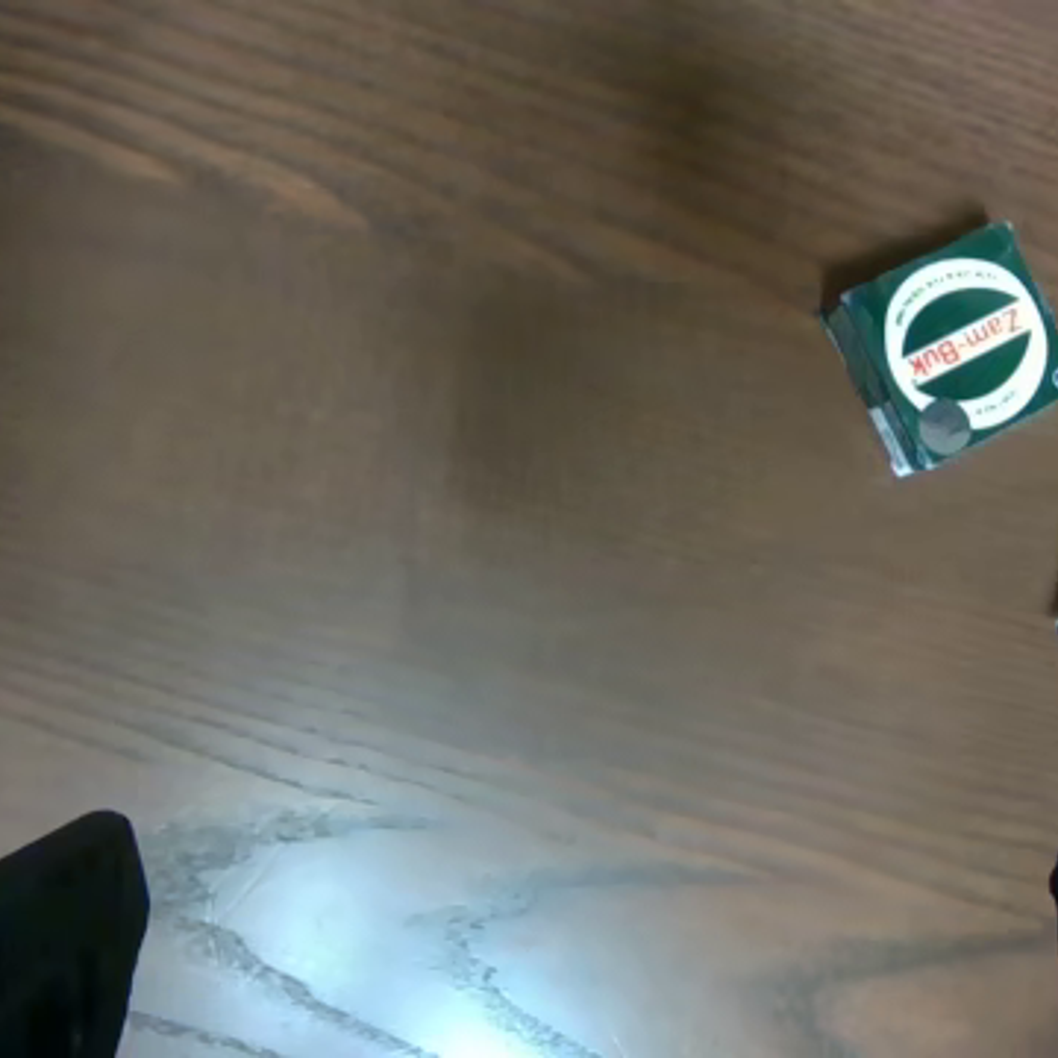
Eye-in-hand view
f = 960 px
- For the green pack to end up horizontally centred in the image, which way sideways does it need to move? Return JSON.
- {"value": "left"}
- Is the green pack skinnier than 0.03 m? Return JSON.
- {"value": false}
